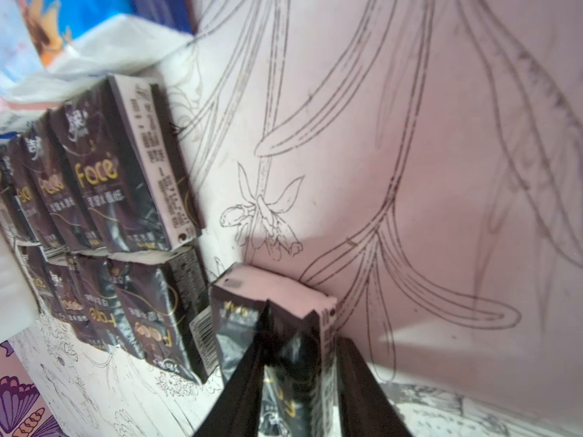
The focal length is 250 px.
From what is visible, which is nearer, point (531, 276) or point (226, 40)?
point (531, 276)

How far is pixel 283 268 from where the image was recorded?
0.334 feet

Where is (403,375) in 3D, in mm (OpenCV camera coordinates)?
(41, 54, 89)

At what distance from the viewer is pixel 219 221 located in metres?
0.112

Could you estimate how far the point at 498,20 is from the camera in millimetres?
50

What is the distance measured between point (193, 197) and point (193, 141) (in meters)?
0.024

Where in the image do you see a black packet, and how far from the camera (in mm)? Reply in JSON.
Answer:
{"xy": [237, 317], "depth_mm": 93}

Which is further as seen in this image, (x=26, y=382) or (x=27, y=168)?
(x=26, y=382)

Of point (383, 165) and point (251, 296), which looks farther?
point (251, 296)

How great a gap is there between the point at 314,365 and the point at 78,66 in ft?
0.414

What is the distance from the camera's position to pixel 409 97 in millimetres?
62

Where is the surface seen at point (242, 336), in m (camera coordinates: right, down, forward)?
(-0.018, 0.041, 0.093)

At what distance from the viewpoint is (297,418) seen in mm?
88

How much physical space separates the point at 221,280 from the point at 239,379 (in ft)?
0.123

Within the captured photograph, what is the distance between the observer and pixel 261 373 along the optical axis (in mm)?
87

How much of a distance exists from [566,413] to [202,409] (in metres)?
0.199

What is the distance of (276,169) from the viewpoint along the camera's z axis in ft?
0.291

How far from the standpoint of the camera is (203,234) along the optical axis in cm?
12.1
